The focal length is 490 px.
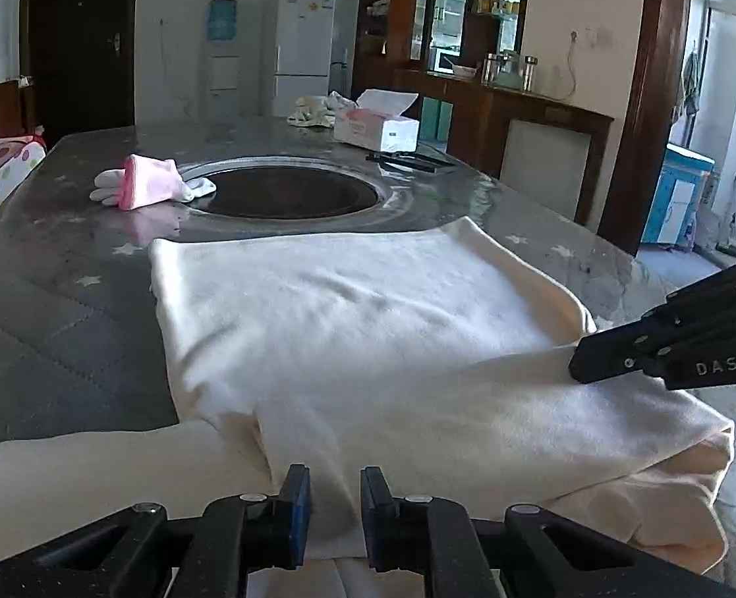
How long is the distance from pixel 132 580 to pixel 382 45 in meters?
4.547

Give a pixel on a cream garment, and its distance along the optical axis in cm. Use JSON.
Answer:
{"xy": [365, 317], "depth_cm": 29.1}

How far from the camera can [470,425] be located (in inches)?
8.43

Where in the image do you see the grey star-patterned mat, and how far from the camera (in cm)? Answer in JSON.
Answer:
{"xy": [35, 344], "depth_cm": 24.0}

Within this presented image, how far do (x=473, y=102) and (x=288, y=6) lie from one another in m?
2.513

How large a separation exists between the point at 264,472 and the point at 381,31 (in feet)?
14.881

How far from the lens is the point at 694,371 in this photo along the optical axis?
17.9cm

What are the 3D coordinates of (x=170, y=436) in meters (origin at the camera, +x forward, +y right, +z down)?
(0.174, -0.077, 0.052)

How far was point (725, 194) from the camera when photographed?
312.3 cm

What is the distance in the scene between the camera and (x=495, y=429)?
21.4cm

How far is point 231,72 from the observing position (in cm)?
388.5

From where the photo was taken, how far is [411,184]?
1.997ft

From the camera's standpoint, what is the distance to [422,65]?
389.3 centimetres

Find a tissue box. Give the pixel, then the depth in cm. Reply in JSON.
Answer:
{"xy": [377, 123], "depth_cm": 73.6}

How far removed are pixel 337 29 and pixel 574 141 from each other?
2738mm

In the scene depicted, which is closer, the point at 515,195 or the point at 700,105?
the point at 515,195

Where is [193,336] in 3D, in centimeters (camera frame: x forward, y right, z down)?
(24.8, -9.2, 1.9)

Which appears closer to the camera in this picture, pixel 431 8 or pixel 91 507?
pixel 91 507

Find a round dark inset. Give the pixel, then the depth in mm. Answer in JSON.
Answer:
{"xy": [284, 192], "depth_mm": 533}

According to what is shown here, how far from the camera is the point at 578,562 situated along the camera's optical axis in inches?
2.89

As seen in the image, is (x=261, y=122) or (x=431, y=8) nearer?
(x=261, y=122)
